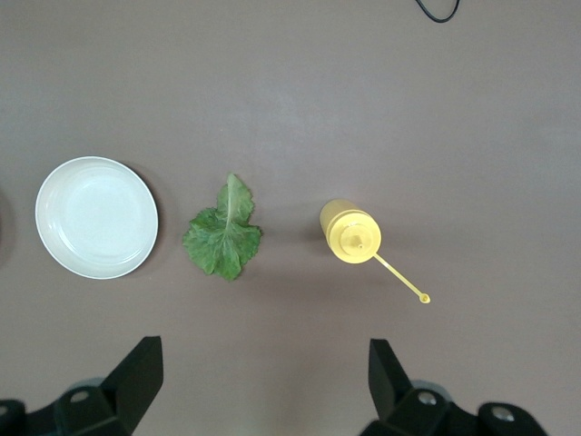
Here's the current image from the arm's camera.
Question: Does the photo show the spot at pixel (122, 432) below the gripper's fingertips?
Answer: Yes.

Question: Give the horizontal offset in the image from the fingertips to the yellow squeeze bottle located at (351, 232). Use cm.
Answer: 8.1 cm to the right.

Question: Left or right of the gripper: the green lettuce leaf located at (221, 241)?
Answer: Left.

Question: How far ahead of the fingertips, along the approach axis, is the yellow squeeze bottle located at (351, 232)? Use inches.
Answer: 9.7 in.

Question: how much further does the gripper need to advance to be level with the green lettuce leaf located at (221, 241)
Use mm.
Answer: 402 mm.

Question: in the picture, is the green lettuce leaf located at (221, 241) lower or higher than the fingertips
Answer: Higher.

